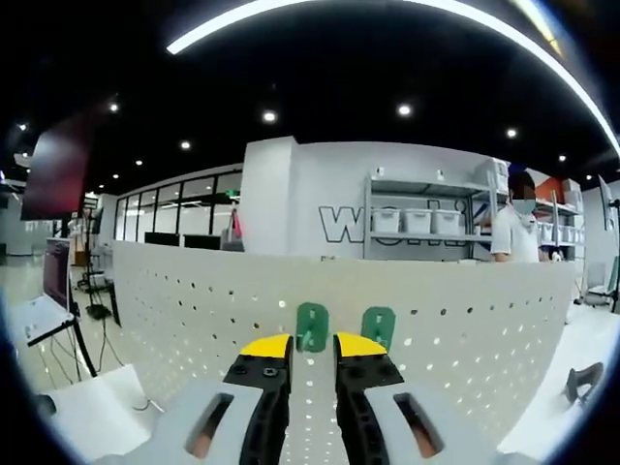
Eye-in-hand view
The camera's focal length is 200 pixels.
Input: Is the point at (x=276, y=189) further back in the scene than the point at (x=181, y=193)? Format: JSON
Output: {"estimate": false}
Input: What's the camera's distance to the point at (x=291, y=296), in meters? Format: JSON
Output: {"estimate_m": 0.16}
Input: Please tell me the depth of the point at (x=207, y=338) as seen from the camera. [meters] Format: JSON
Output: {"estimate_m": 0.18}
